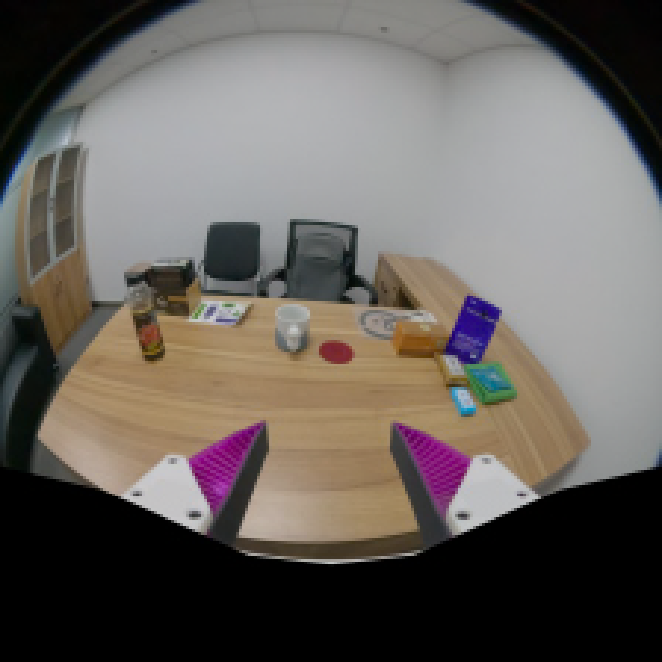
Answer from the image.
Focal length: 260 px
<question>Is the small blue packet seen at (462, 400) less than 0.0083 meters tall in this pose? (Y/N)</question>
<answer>N</answer>
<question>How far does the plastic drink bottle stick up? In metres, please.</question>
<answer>0.197</answer>
